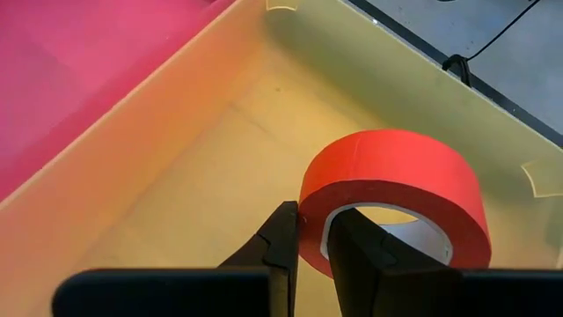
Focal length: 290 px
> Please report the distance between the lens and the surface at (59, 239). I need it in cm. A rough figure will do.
Approx. 14 cm
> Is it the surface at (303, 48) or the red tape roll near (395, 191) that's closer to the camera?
The red tape roll near (395, 191)
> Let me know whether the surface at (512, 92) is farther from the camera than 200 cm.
No
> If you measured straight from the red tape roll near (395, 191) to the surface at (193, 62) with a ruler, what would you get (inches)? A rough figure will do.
Approx. 5 in
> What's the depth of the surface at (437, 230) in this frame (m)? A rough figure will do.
Approx. 0.08 m
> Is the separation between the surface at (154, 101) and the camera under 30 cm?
Yes
